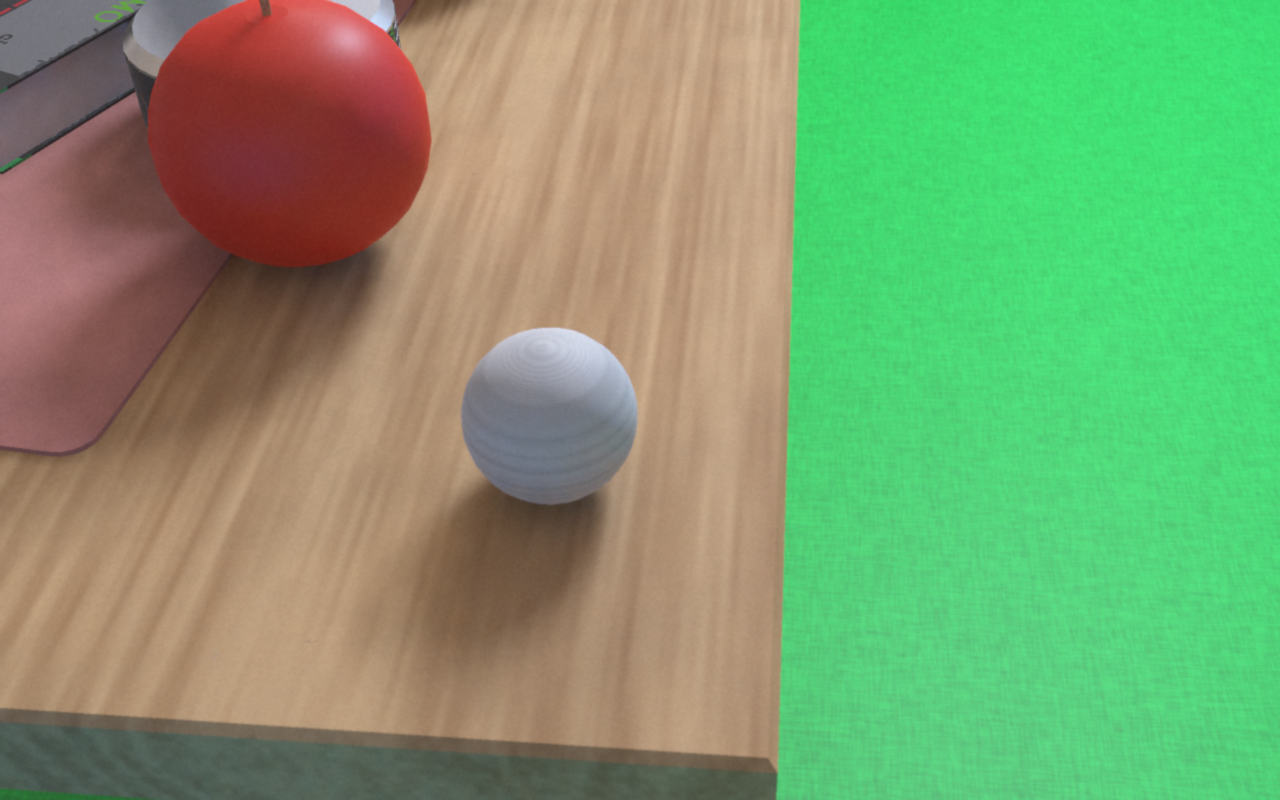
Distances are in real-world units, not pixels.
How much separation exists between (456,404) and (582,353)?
5.9 centimetres

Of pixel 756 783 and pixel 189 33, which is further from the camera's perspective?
pixel 189 33

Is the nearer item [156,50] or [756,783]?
[756,783]

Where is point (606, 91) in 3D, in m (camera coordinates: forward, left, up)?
(0.472, 0.011, 0.104)

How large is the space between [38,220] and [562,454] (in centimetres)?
21.2

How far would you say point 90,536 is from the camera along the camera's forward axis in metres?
0.321

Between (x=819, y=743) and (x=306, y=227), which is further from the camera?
(x=819, y=743)

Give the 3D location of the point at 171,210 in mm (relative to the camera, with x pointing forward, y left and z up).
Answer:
(421, 140, 57)

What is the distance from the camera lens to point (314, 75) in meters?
0.352

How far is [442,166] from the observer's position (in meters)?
0.439

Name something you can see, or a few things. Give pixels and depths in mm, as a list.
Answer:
- ball [549,415]: 298 mm

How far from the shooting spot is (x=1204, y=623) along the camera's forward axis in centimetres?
110.6

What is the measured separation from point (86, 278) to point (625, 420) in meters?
0.180

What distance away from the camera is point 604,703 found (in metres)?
0.282

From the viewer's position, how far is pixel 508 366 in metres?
0.303

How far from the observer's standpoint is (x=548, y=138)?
1.476 ft

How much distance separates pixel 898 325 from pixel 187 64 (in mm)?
1112

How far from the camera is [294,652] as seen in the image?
29.4 centimetres
